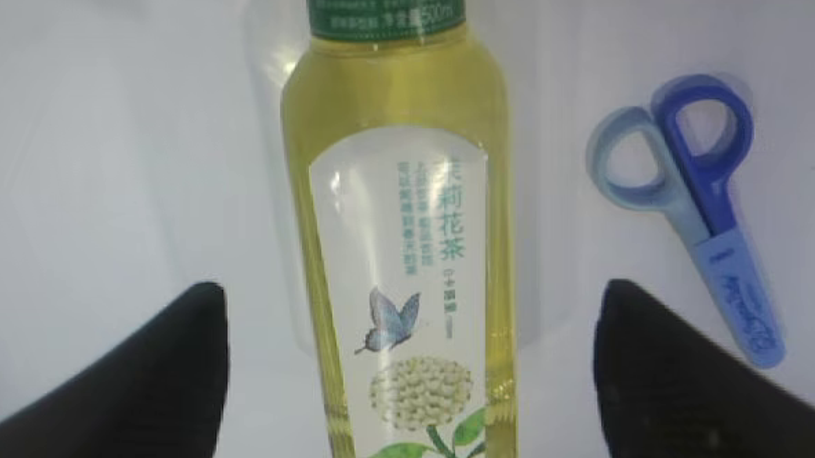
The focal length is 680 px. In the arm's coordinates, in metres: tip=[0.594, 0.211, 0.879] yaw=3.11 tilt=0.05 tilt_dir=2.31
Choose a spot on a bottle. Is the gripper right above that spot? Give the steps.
Bottle: pixel (395, 97)
Going straight down, the gripper lands at: (404, 204)
Gap right in the picture ≈ -0.003 m
Gap up in the picture ≈ 0.026 m
Picture right, in the arm's axes = (cos(yaw), sin(yaw)) = (cos(3.11), sin(3.11)) = (-1.000, 0.032)
Picture up, in the arm's axes = (-sin(yaw), cos(yaw)) = (-0.032, -1.000)
Move = gap right · picture right + gap up · picture up = -0.003 · (-1.000, 0.032) + 0.026 · (-0.032, -1.000) = (0.002, -0.026) m
New position = tip + move = (0.594, 0.211) + (0.002, -0.026) = (0.596, 0.185) m
Distance to move = √(0.002² + (-0.026)²) = 0.026 m
Lined up (within 0.02 m)? 0.026 ≥ 0.02, so no
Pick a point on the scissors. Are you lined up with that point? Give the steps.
Scissors: pixel (690, 189)
Going straight down, the gripper lands at: (404, 204)
Gap right in the picture ≈ 0.099 m
Gap up in the picture ≈ -0.026 m (as if seen from straight overhead; perspective puts the point's pixel above the landing spot)
Picture right, in the arm's axes = (cos(yaw), sin(yaw)) = (cos(3.11), sin(3.11)) = (-1.000, 0.032)
Picture up, in the arm's axes = (-sin(yaw), cos(yaw)) = (-0.032, -1.000)
Move = gap right · picture right + gap up · picture up = 0.099 · (-1.000, 0.032) + (-0.026) · (-0.032, -1.000) = (-0.098, 0.029) m
New position = tip + move = (0.594, 0.211) + (-0.098, 0.029) = (0.496, 0.240) m
Distance to move = √((-0.098)² + 0.029²) = 0.102 m
Lined up (within 0.02 m)? 0.102 ≥ 0.02, so no
